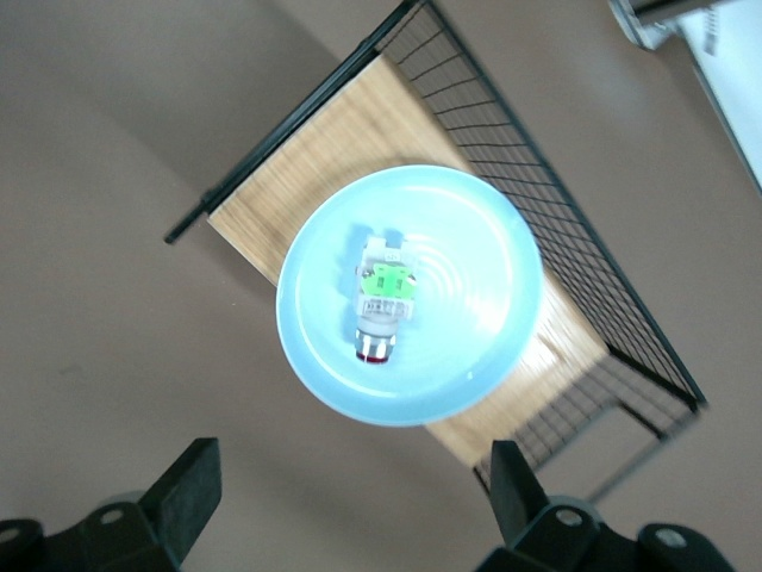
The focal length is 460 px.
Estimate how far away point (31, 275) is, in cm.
42.3
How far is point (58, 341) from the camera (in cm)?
44.4
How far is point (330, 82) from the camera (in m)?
0.280
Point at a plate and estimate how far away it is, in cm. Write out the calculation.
Position in the image: (467, 334)
Endpoints: (276, 295), (541, 295)
Apparent size = 541 - 276 = 265 px
Actual size ≈ 18.0 cm
Distance from the camera = focal length * actual size / apparent size = 460 * 18.0 / 265 = 31.2 cm
